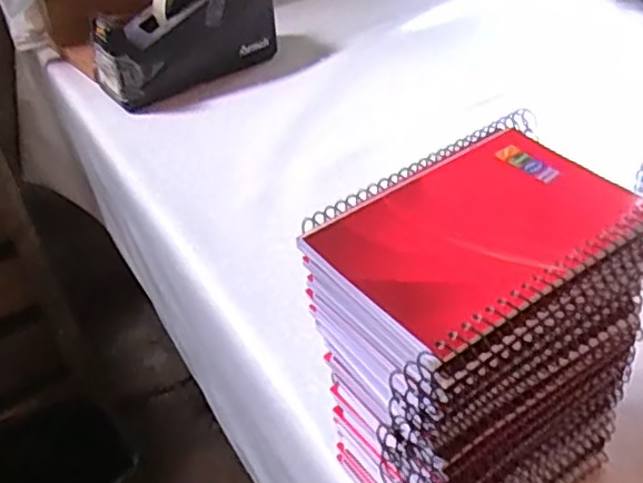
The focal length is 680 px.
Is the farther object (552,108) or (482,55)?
(482,55)

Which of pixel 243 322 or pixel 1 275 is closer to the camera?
pixel 243 322

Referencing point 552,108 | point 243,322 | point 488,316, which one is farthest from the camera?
point 552,108

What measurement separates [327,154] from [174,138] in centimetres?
16.0

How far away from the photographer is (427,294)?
0.847ft

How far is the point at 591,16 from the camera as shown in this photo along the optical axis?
2.740ft

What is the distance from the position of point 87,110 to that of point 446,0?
1.616 ft

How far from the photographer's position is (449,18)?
0.873 m

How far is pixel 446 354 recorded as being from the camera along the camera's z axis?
238 mm

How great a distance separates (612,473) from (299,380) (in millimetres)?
187

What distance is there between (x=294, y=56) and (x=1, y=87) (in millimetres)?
571

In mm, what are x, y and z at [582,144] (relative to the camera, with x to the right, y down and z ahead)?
(238, -89, 636)

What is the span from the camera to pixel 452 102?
2.372 feet

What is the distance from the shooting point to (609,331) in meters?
0.317

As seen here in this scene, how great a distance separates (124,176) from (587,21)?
57.5 centimetres

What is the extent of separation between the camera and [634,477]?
392 millimetres

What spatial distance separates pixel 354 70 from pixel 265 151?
19.9 cm

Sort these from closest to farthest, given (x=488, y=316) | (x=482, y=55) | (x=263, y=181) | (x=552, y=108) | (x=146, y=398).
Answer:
(x=488, y=316) → (x=263, y=181) → (x=552, y=108) → (x=482, y=55) → (x=146, y=398)

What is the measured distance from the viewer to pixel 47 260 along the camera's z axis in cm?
105.3

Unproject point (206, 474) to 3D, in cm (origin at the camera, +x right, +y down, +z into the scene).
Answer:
(-19.9, 40.2, 117.7)

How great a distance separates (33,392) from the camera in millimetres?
1112

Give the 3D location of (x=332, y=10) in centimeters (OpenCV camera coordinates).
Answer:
(1.3, -29.5, 86.9)
